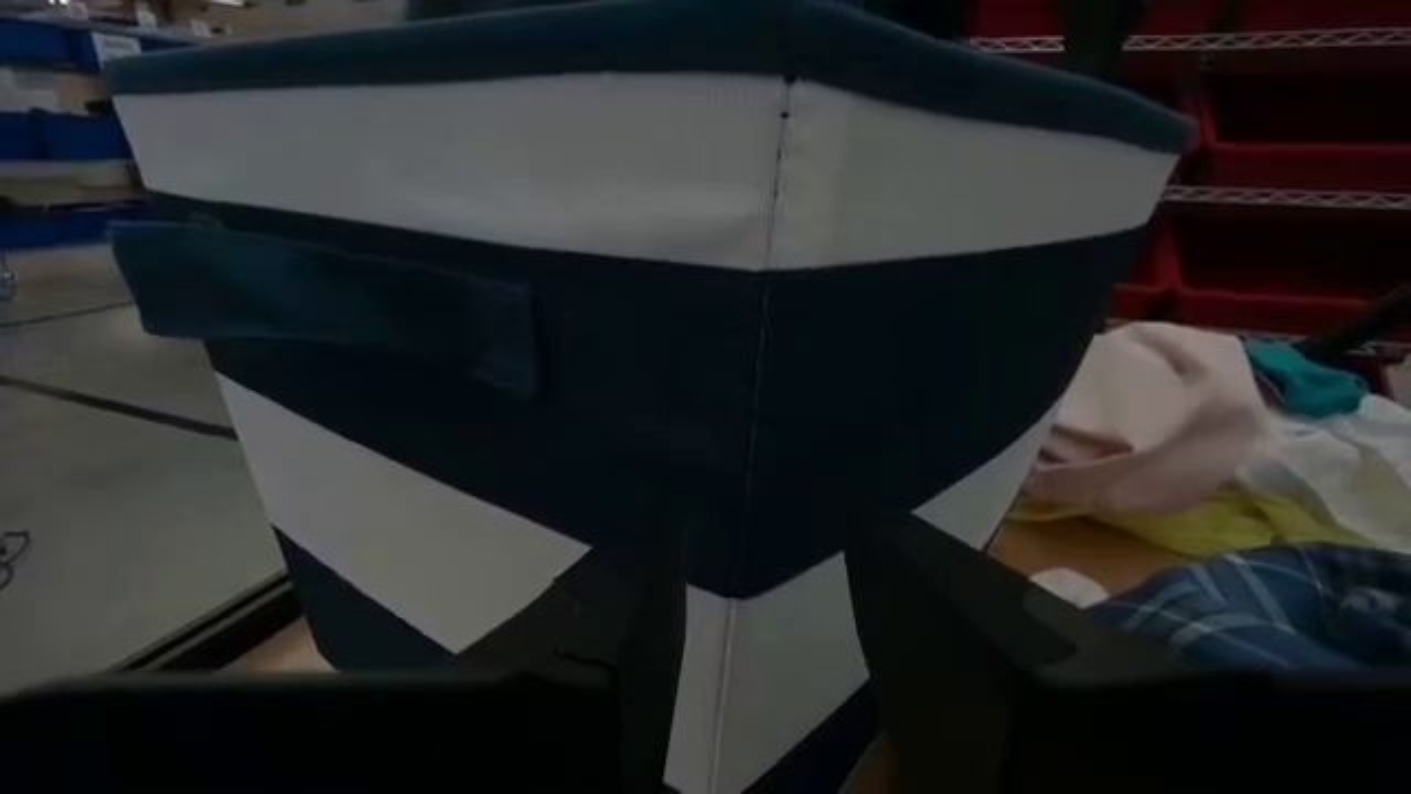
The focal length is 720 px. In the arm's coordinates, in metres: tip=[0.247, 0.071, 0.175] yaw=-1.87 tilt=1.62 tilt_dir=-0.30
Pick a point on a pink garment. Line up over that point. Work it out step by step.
Pink garment: at (1158, 428)
Going straight down, the gripper lands at: (777, 528)
Error right in the image ≈ 0.262 m
Error up in the image ≈ 0.305 m
Image right, in the arm's axes = (cos(yaw), sin(yaw)) = (cos(-1.87), sin(-1.87)) = (-0.295, -0.956)
Image up, in the arm's axes = (-sin(yaw), cos(yaw)) = (0.956, -0.295)
Move = error right × image right + error up × image up = 0.262 × (-0.295, -0.956) + 0.305 × (0.956, -0.295) = (0.214, -0.340) m
New position = tip + move = (0.247, 0.071) + (0.214, -0.340) = (0.461, -0.269) m
Distance to move = √(0.214² + (-0.340)²) = 0.402 m
Lined up already (within 0.02 m)? 0.402 ≥ 0.02, so no
